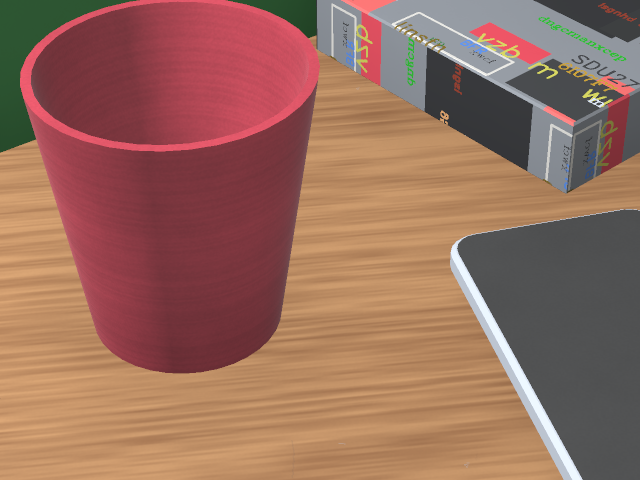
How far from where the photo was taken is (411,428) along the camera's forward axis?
46.1 centimetres

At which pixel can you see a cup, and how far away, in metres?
[176,210], 0.434 metres

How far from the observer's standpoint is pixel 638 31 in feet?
1.92

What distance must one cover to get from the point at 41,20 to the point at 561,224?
0.19 m

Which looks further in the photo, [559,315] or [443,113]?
[443,113]

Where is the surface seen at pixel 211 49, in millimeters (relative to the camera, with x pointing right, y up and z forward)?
(-33, 58, 489)

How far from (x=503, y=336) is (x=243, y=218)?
0.299 feet

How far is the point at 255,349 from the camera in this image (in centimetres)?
48.8

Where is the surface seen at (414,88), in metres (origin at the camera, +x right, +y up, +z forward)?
(0.035, 0.056, 0.594)

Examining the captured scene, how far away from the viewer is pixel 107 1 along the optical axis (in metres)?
0.57

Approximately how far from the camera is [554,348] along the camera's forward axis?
1.563 feet

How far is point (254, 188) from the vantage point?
43.9 centimetres

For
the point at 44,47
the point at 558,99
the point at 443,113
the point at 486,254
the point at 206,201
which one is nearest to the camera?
the point at 206,201

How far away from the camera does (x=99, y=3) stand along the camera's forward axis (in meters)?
0.57

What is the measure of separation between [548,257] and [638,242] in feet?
0.10

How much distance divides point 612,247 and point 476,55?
0.10 metres

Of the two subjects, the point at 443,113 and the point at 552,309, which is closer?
the point at 552,309

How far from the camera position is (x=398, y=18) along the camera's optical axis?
59.4cm
